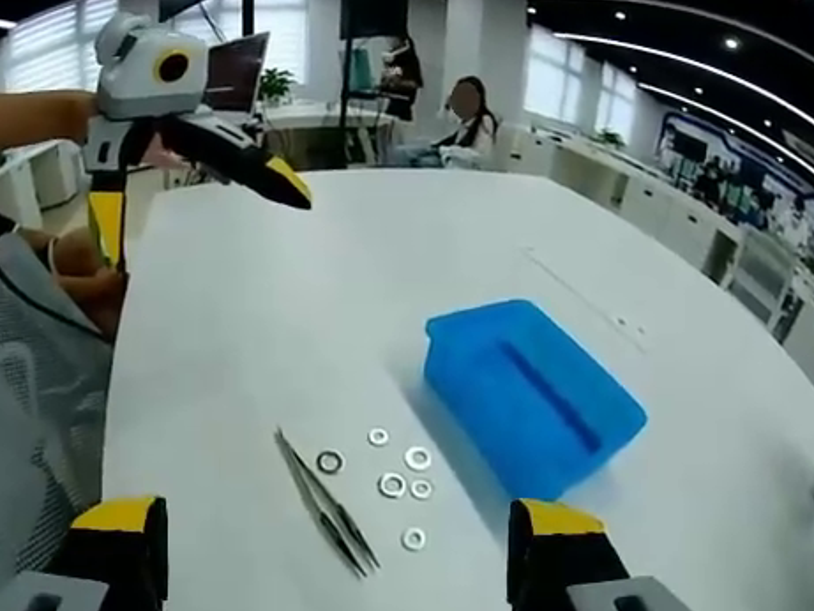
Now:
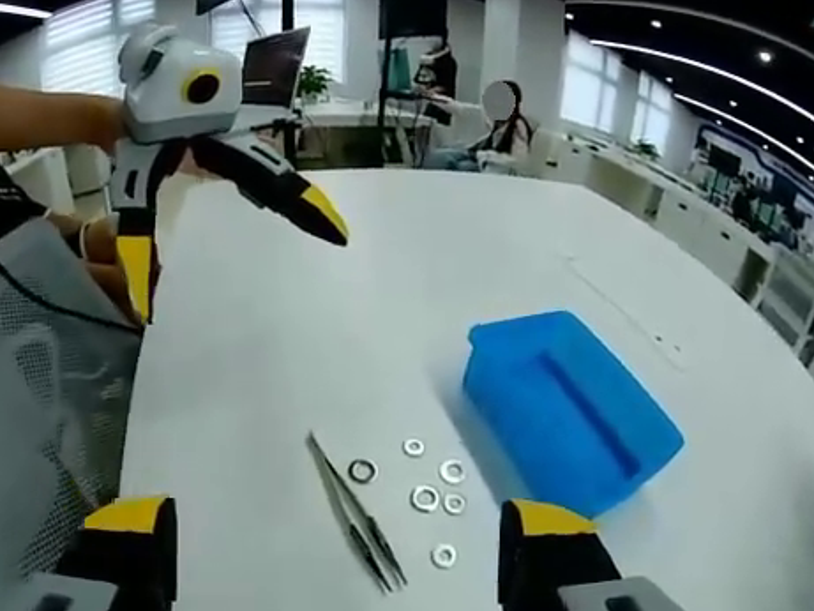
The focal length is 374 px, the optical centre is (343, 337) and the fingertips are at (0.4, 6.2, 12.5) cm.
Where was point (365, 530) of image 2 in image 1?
[336, 518]
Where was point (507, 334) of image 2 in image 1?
[465, 324]
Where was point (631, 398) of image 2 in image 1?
[592, 380]
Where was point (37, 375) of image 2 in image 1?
[19, 387]
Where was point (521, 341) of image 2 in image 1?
[480, 331]
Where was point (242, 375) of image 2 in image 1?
[210, 376]
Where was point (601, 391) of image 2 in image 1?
[562, 374]
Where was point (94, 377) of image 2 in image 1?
[70, 390]
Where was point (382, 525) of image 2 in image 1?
[352, 512]
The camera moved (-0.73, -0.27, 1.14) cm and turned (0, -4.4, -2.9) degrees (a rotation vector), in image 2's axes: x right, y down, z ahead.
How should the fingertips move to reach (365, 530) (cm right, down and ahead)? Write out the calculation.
In image 1: (336, 518)
Lens distortion: too large to triangulate
Depth ≈ 20.0 cm
Right of the camera ≈ 1.3 cm
Down from the camera ≈ 11.5 cm
Offset = (right, down, depth) − fingertips = (1.3, 11.5, 20.0) − (0.4, 6.2, 12.5) = (0.9, 5.3, 7.5) cm
Between the fingers? no
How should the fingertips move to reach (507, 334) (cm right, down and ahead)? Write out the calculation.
In image 1: (465, 324)
Lens distortion: small
Corrected for the turn = (465, 324) rotated by (0, 4.4, 2.9) degrees = (498, 331)
Shift in x = 498 − 507 = -9 px, too small to triangulate
Depth ≈ 28.5 cm
Right of the camera ≈ 13.4 cm
Down from the camera ≈ -0.2 cm
Offset = (right, down, depth) − fingertips = (13.4, -0.2, 28.5) − (0.4, 6.2, 12.5) = (13.0, -6.4, 16.0) cm
Between the fingers? no
